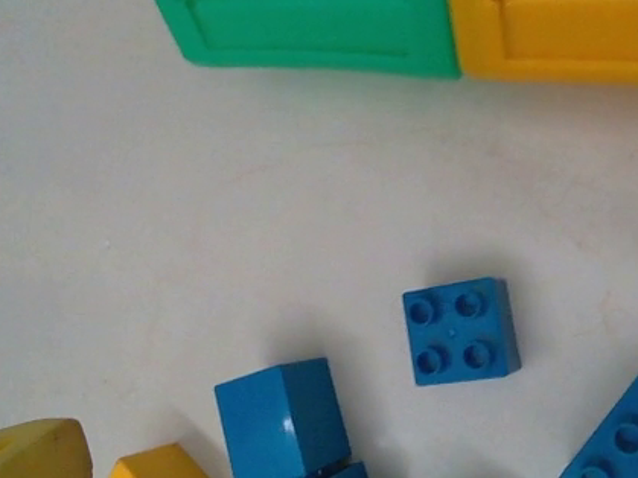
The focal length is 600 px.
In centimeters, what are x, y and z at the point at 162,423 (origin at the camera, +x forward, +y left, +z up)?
(28.1, 7.1, -8.5)

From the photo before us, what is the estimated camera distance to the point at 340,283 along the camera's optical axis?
0.238 metres

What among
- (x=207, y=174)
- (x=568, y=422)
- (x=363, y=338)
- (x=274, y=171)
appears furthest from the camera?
(x=207, y=174)

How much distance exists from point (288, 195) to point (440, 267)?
75mm

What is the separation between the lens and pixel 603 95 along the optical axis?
0.190m

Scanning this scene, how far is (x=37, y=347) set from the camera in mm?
334

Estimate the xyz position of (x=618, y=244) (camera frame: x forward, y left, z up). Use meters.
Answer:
(0.184, -0.096, -0.002)

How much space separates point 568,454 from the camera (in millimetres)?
186

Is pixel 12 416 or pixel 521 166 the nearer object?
pixel 521 166

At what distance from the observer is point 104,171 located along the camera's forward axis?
12.54 inches

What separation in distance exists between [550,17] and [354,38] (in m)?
0.067

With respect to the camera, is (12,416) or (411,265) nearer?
(411,265)

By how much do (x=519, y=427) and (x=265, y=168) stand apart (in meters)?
0.147

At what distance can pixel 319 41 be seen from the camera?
0.209 m

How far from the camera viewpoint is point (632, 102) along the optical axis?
7.29 inches

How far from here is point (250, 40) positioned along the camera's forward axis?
0.226 meters

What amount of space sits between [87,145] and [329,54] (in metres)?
0.173

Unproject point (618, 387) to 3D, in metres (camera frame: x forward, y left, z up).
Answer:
(0.180, -0.095, -0.047)

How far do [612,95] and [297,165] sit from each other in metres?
0.125

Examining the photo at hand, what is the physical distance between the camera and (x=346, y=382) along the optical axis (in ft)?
0.762

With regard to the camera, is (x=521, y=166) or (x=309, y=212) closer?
(x=521, y=166)

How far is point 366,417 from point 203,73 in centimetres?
17.4

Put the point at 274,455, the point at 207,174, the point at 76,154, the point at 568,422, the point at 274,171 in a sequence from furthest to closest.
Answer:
the point at 76,154 > the point at 207,174 > the point at 274,171 > the point at 274,455 > the point at 568,422
